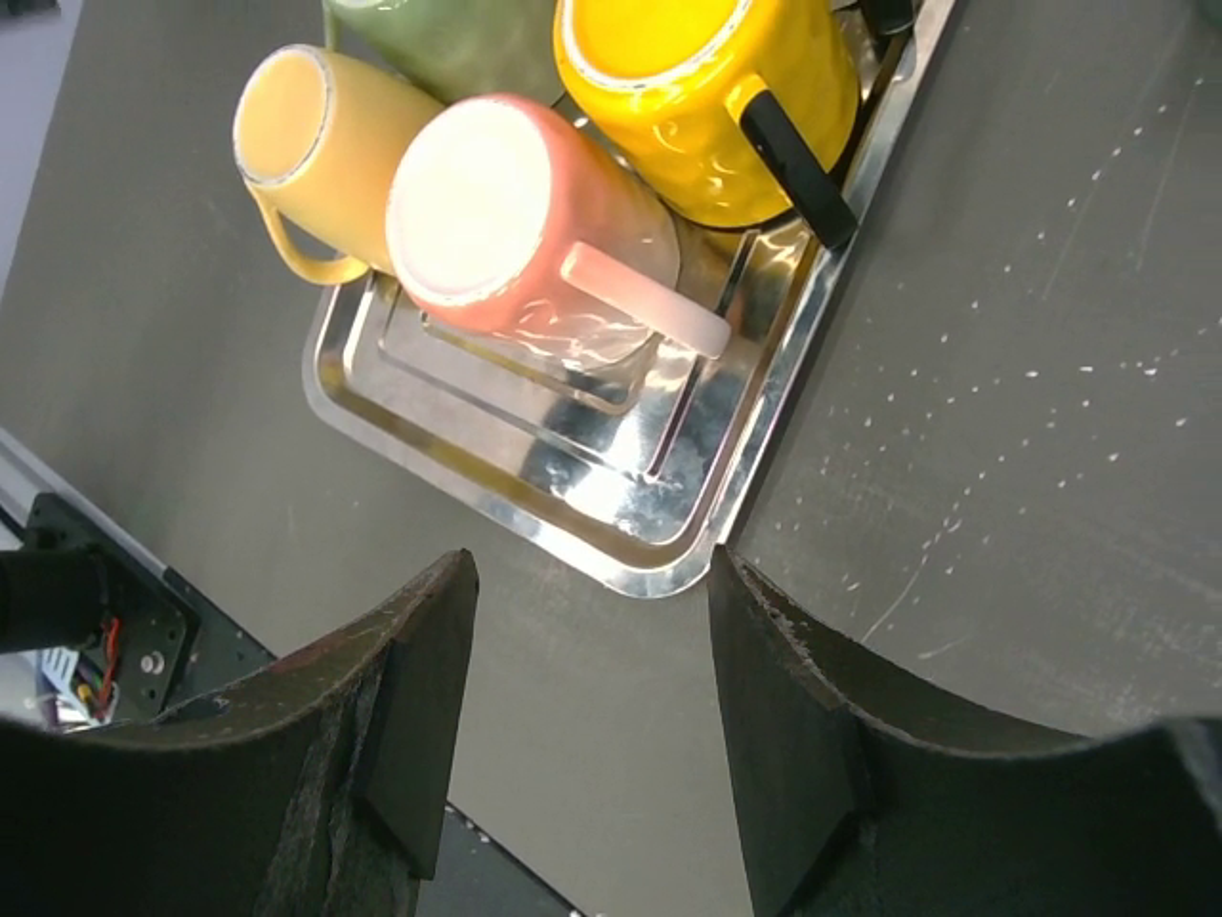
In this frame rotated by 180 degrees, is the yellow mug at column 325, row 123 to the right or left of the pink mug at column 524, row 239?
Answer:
right
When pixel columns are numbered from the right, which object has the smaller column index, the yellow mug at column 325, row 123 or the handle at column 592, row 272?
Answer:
the handle
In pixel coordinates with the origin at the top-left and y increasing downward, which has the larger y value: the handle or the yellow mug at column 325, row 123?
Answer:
the handle
